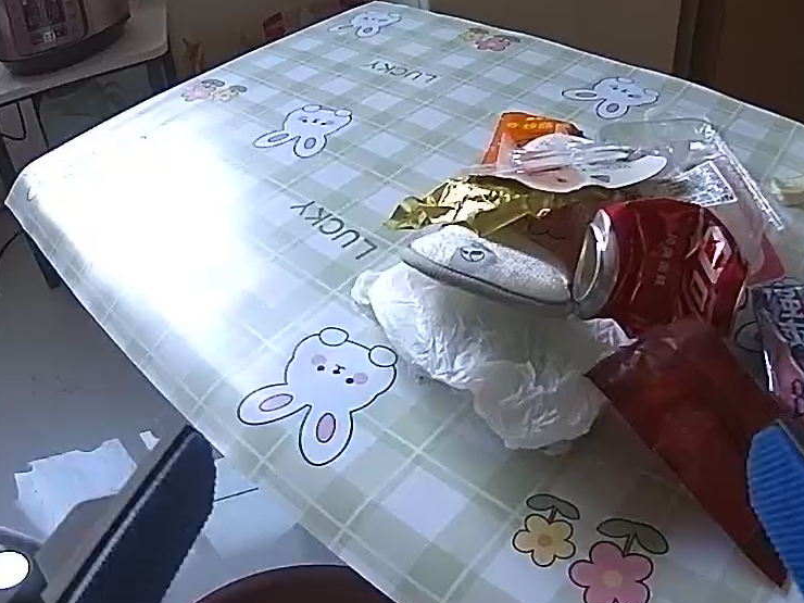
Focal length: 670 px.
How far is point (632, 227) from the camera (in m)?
0.38
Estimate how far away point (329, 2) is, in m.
1.47
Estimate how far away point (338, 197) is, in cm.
54.4
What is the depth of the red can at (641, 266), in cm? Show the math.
Actual span ≈ 10.2 cm
Edges: (577, 266), (748, 266)
Span in the image = 748 − 577 = 171 px
Distance from the camera = focal length × actual span ÷ span in the image = 670 × 10.2 ÷ 171 = 40.0 cm
